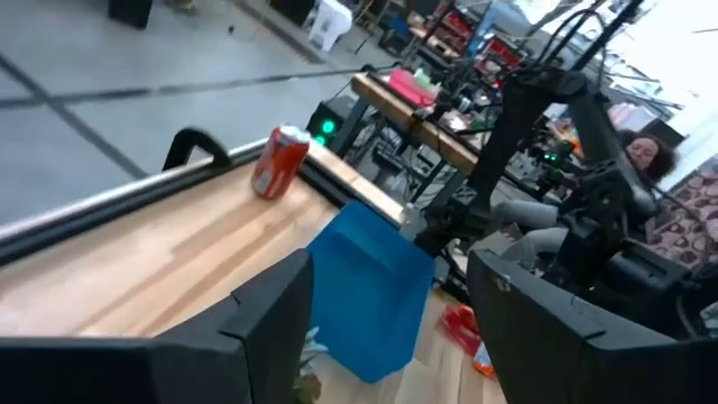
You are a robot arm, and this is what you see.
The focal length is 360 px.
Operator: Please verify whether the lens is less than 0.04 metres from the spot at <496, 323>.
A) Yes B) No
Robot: B)
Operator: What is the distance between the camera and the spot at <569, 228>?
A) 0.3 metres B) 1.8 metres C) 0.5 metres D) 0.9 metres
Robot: C)
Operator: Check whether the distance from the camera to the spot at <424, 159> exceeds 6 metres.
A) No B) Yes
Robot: A)
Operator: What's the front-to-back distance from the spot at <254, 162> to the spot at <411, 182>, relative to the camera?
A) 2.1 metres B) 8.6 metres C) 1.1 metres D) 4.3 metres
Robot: A)
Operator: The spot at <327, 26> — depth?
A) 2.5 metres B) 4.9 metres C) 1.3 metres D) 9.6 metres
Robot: B)
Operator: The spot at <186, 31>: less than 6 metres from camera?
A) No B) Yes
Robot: B)
